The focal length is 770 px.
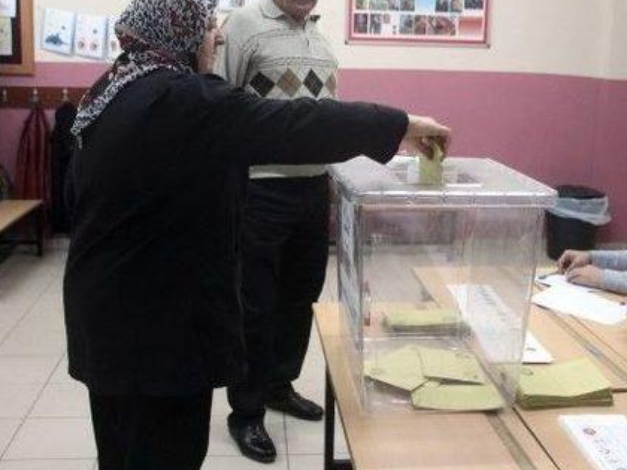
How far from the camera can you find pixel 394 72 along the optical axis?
5144 millimetres

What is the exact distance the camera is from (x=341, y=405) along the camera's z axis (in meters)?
1.64

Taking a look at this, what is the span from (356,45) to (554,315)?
3297 millimetres

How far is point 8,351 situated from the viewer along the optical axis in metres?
3.62

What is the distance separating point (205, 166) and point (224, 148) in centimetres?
5

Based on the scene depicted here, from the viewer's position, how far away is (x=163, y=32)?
1.49m

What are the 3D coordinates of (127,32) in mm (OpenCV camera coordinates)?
(-357, -391, 1499)

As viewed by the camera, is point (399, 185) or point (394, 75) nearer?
point (399, 185)

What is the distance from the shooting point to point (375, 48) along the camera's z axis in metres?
5.10

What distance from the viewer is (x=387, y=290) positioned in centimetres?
190

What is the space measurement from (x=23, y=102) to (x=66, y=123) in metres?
0.39

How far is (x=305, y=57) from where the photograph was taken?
257 centimetres

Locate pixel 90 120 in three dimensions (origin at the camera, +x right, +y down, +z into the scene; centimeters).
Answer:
(-42, -22, 147)

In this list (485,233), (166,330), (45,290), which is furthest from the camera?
(45,290)

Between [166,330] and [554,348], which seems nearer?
[166,330]

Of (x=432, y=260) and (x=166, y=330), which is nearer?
(x=166, y=330)

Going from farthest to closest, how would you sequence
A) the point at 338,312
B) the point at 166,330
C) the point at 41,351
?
the point at 41,351 → the point at 338,312 → the point at 166,330

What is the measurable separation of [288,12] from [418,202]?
4.26 feet

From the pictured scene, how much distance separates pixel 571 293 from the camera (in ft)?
7.62

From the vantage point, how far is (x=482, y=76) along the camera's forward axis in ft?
17.1

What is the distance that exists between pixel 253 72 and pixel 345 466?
1.31 m

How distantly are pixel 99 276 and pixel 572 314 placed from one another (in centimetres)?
133

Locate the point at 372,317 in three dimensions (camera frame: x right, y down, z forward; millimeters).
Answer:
(144, 200, 1889)
